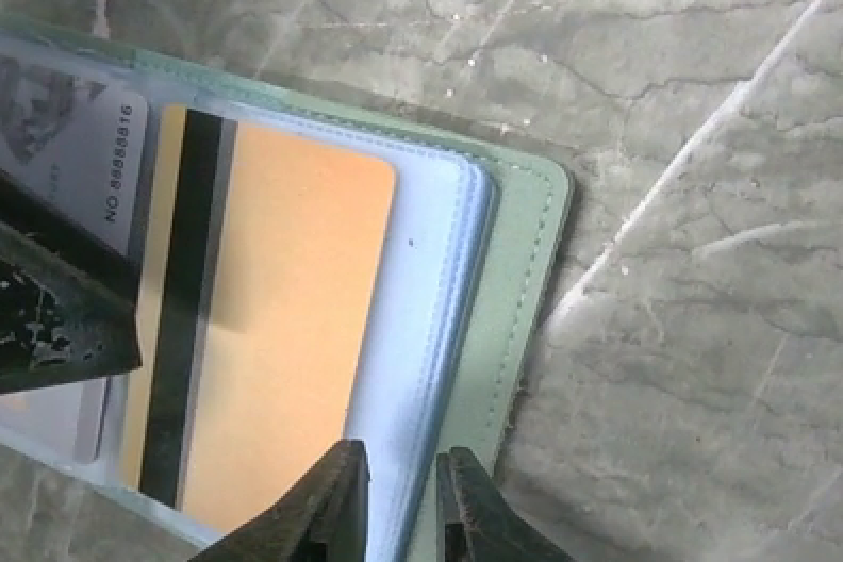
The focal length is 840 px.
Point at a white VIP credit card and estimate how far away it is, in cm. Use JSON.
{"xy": [60, 130], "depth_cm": 17.8}
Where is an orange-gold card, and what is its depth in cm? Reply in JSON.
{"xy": [269, 218], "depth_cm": 16.0}
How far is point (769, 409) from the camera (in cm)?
14.1
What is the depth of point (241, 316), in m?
0.17
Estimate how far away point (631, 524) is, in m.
0.15
